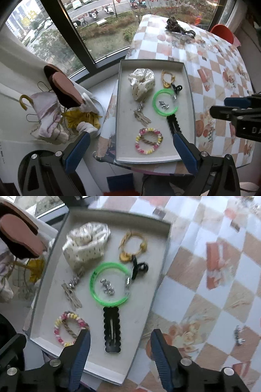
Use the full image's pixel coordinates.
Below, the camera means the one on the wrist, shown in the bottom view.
Any idea how wide the black scalloped hair clip at (112, 330) is? -> 3.0 cm
Length of the straight line joining the checked tablecloth at (217, 285) and the black scalloped hair clip at (112, 330)? -> 21.2 cm
Whats the length of the black scalloped hair clip at (112, 330) -> 8.2 cm
